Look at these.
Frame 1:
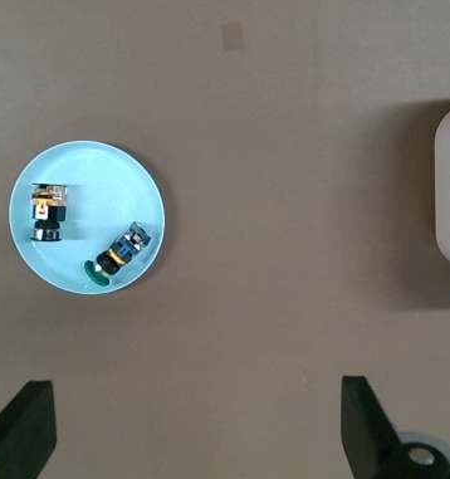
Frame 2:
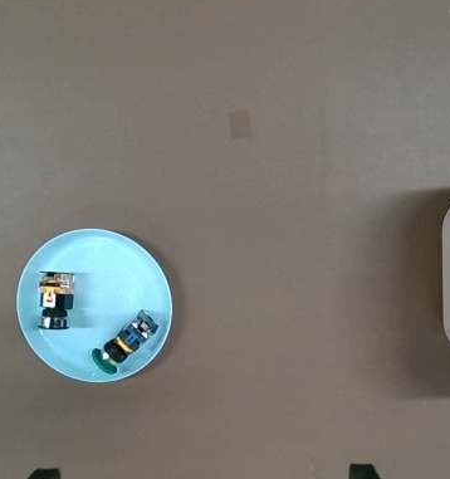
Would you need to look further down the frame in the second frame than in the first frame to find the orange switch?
Yes
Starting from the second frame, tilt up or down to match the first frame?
Down
